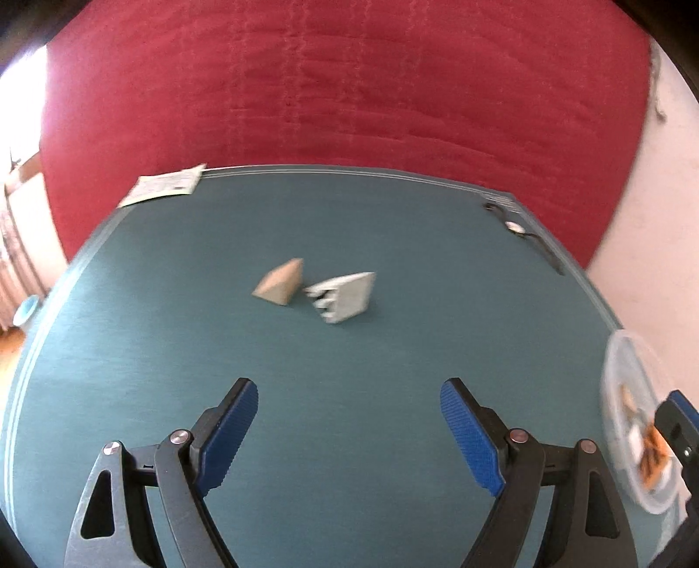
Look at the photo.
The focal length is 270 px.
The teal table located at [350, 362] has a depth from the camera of 181 mm.
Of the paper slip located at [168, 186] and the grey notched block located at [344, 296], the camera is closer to the grey notched block.
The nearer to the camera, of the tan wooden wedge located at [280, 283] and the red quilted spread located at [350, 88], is the tan wooden wedge.
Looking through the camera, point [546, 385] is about 179 mm away.
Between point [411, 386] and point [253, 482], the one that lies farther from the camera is point [411, 386].
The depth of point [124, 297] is 191 mm.
